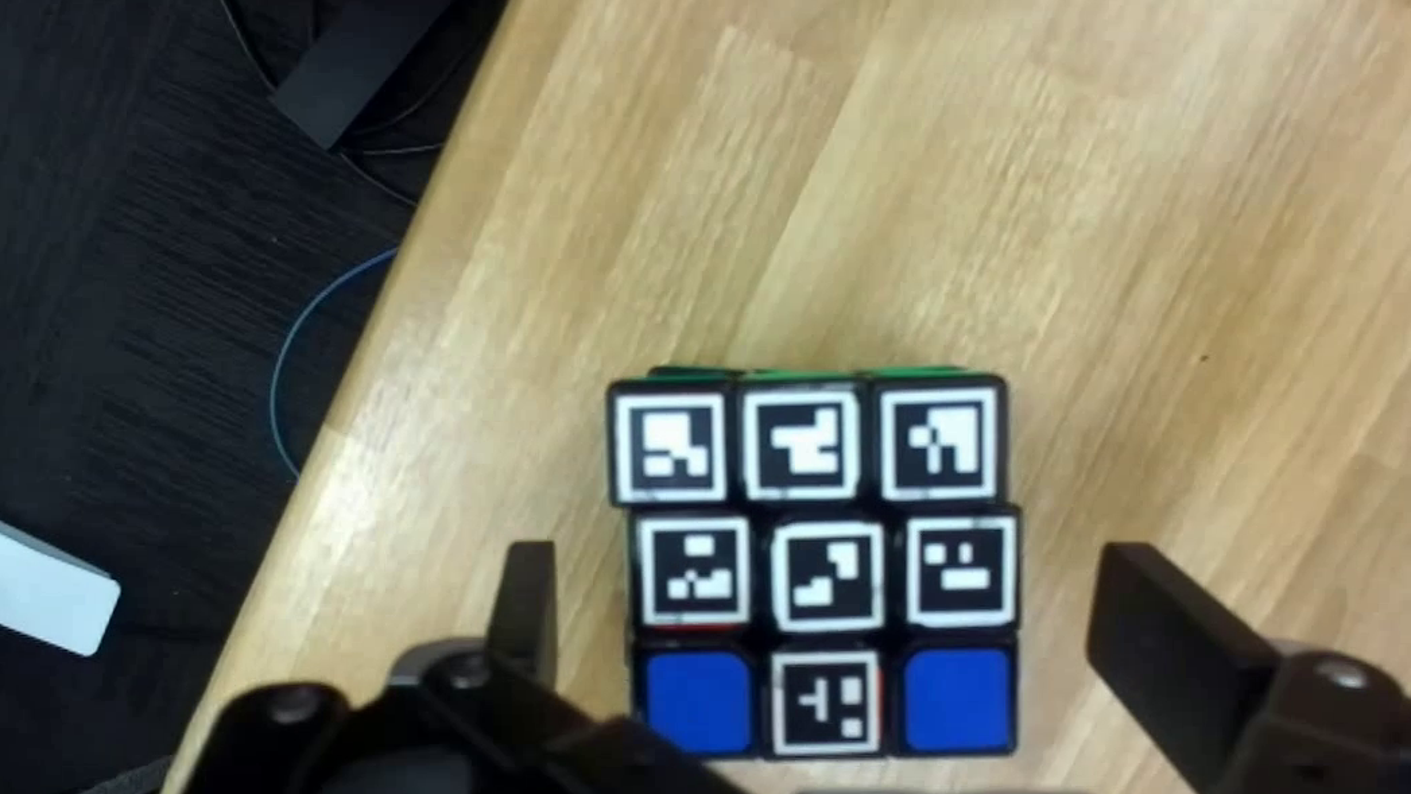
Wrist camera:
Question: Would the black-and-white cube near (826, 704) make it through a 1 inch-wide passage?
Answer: yes

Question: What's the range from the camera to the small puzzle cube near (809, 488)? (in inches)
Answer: 5.5 inches

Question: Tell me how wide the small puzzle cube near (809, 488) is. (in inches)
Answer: 2.1 inches

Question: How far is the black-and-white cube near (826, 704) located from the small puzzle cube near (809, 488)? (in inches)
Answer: 1.2 inches

